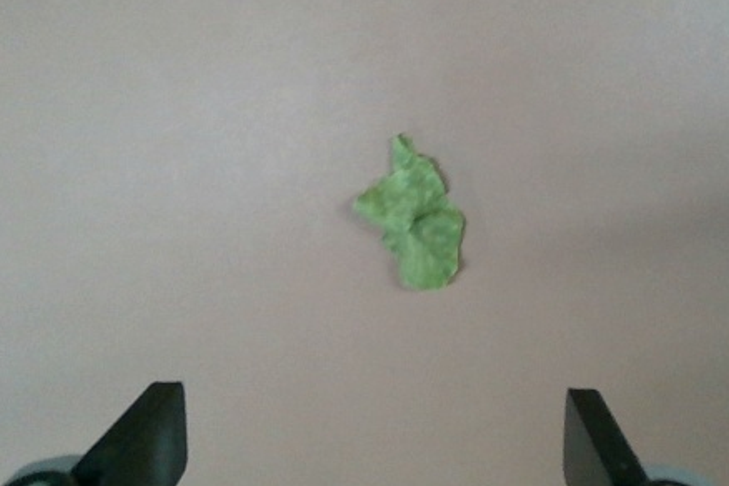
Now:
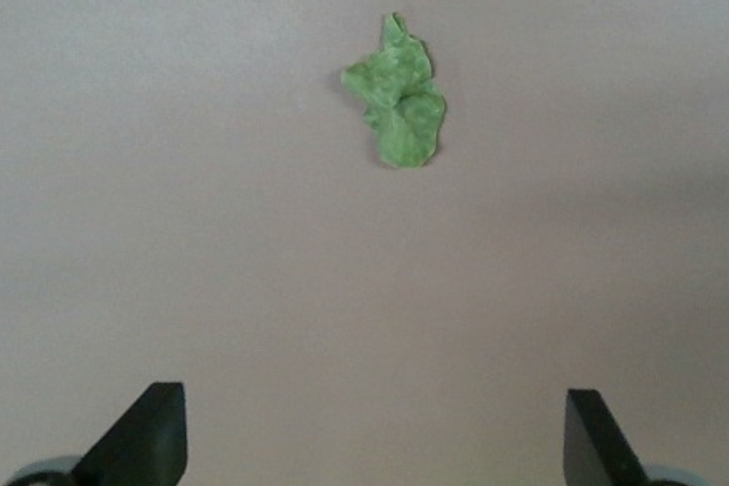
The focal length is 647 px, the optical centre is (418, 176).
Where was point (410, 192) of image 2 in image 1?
[438, 312]
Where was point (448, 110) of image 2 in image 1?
[467, 225]
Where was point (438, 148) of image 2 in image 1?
[461, 266]
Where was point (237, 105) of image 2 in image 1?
[254, 244]
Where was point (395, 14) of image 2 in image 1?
[401, 135]
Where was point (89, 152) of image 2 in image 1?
[115, 307]
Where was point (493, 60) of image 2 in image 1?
[506, 168]
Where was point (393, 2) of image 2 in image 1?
[398, 124]
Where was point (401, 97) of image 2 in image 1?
[416, 218]
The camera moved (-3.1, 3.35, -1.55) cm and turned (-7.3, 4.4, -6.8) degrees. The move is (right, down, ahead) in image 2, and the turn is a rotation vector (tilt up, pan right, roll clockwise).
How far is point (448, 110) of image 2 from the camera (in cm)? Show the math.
Match in image 1: (467, 225)
Lens distortion: small
Without the rotation = (467, 225) rotated by (7.3, -4.4, 6.8) degrees = (416, 145)
Shift in y = 145 - 110 = 35 px
Pixels from centre = 145 - 176 = -31 px
Depth = (focal length * move down - pixels from centre * move ahead) / shift = (647 * 3.35 - (-31) * (-1.55)) / 35 = (2167.45 - 48.05) / 35 = 2119.4 / 35 = 60.6 cm
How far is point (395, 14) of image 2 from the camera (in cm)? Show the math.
Match in image 1: (401, 135)
Lens distortion: small
Without the rotation = (401, 135) rotated by (7.3, -4.4, 6.8) degrees = (360, 46)
Shift in x = 360 - 395 = -35 px
Pixels from centre = 360 - 418 = -58 px
Depth = (focal length * move right - pixels from centre * move ahead) / shift = (647 * (-3.1) - (-58) * (-1.55)) / (-35) = (-2005.7 - 89.9) / (-35) = -2095.6 / (-35) = 59.9 cm
